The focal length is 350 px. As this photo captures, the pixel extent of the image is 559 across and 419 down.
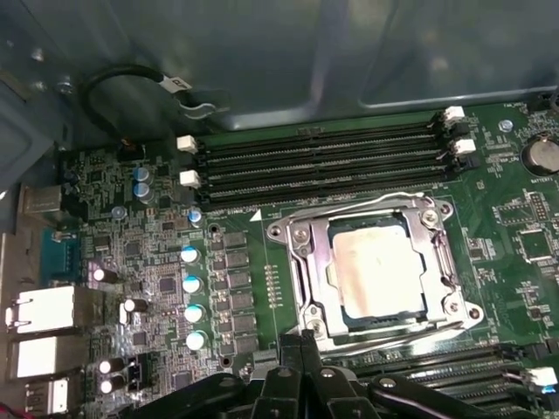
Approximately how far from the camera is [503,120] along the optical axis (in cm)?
20.8

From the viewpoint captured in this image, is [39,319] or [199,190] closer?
[39,319]

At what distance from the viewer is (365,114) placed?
0.205m

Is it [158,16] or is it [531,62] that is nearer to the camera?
[158,16]

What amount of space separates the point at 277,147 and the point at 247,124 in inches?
0.93

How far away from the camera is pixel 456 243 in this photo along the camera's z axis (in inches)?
7.30

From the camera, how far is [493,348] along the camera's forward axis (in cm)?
16.8

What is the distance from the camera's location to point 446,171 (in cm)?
18.9

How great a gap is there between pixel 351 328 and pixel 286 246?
52mm

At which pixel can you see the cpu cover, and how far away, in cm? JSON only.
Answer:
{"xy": [302, 241], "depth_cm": 17.8}

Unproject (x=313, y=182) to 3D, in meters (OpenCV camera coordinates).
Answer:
(0.020, -0.017, 0.193)

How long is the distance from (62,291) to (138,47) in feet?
0.347

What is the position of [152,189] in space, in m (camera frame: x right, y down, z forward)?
(-0.068, -0.013, 0.189)

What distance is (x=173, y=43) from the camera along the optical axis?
0.140 m

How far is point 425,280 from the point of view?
17.2 cm

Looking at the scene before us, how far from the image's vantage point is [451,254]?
0.586 ft

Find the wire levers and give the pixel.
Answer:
(377, 202)

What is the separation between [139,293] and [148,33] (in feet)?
0.391

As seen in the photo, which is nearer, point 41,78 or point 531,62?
point 41,78
